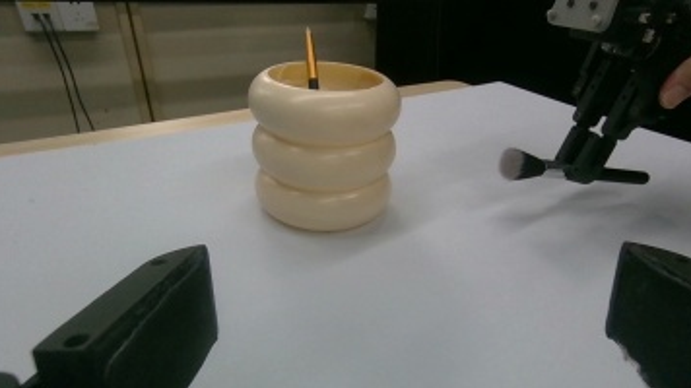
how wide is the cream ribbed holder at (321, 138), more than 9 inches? no
